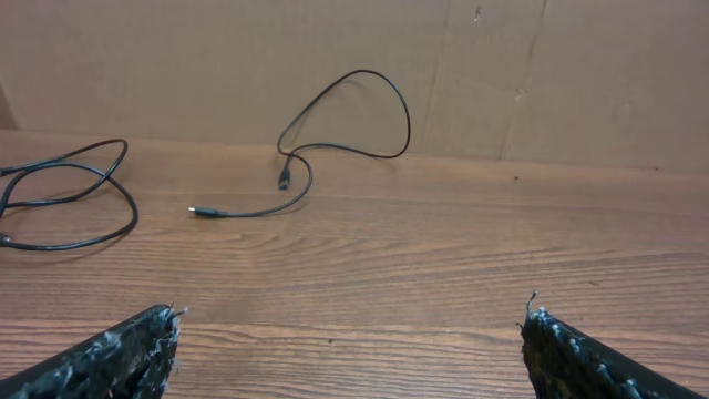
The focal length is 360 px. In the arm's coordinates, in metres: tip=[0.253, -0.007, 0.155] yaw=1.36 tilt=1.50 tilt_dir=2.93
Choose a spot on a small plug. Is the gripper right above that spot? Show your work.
Small plug: at (284, 178)
Spot straight below the gripper: below the image
Gap right in the image ≈ -0.088 m
Gap up in the image ≈ 0.384 m
Image right, in the arm's axes = (cos(yaw), sin(yaw)) = (cos(1.36), sin(1.36)) = (0.209, 0.978)
Image up, in the arm's axes = (-sin(yaw), cos(yaw)) = (-0.978, 0.209)
Move = gap right · image right + gap up · image up = -0.088 · (0.209, 0.978) + 0.384 · (-0.978, 0.209) = (-0.394, -0.006) m
Goal = tip + move = (0.253, -0.007) + (-0.394, -0.006) = (-0.141, -0.013) m
Distance to move = √((-0.394)² + (-0.006)²) = 0.394 m
Lined up (within 0.02 m)? 0.394 ≥ 0.02, so no
